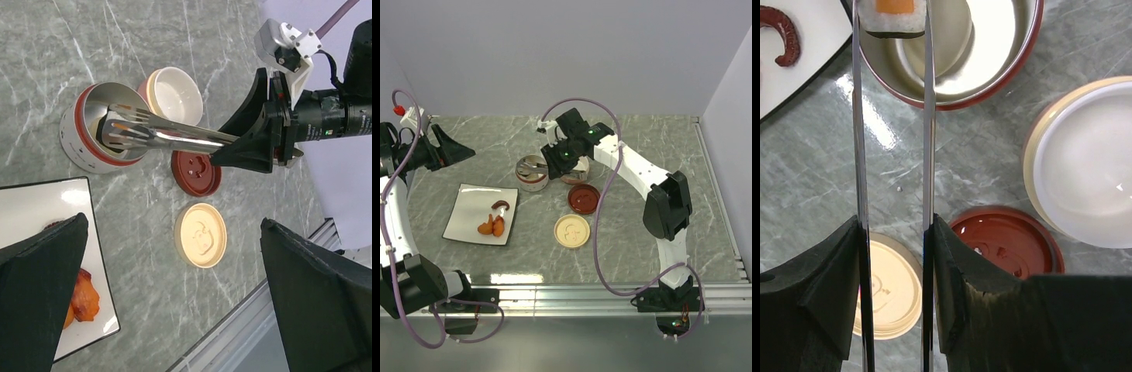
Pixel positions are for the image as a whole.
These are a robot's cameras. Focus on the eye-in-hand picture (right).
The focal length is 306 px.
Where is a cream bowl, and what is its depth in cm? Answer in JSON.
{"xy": [1095, 163], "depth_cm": 23.4}
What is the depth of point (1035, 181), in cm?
21.0
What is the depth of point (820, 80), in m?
0.290
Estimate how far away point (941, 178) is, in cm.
28.3
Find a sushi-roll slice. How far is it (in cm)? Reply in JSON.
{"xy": [895, 15], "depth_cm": 16.6}
